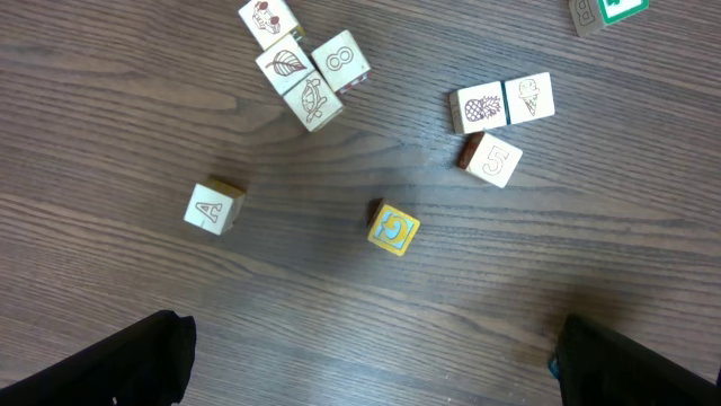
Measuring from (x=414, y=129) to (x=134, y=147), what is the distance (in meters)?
0.223

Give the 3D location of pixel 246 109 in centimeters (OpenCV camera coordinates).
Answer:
(-9.0, -7.3, 28.3)

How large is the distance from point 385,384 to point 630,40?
1.098 feet

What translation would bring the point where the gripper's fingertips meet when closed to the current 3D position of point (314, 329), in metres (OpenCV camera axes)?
(-0.039, 0.074, 0.219)

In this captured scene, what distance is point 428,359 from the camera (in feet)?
1.035

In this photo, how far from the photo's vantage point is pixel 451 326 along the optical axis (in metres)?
0.310

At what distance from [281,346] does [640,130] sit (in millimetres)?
339

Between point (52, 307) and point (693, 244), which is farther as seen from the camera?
point (52, 307)

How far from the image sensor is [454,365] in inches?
12.45

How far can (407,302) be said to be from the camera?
0.307 meters

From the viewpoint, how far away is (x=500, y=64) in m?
0.272

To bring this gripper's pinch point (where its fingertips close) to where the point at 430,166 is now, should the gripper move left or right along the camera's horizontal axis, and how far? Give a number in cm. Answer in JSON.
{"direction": "right", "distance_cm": 5.5}

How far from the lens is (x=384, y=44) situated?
0.272m

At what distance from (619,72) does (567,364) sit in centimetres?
27.1

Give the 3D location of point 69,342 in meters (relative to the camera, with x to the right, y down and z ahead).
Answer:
(-0.261, 0.123, 0.323)

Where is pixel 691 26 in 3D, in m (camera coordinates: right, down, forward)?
(0.239, -0.129, 0.263)

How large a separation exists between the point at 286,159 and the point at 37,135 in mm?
203

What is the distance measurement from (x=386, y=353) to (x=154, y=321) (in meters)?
0.264

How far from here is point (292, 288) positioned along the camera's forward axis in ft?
1.011

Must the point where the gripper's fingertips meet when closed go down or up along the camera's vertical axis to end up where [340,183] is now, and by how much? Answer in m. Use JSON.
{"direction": "up", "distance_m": 0.050}

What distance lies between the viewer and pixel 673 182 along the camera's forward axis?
0.283m

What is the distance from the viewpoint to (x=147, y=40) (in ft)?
0.908

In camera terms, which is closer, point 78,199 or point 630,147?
point 630,147

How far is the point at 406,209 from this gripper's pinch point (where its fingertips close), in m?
0.204

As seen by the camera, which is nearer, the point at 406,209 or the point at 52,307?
the point at 406,209
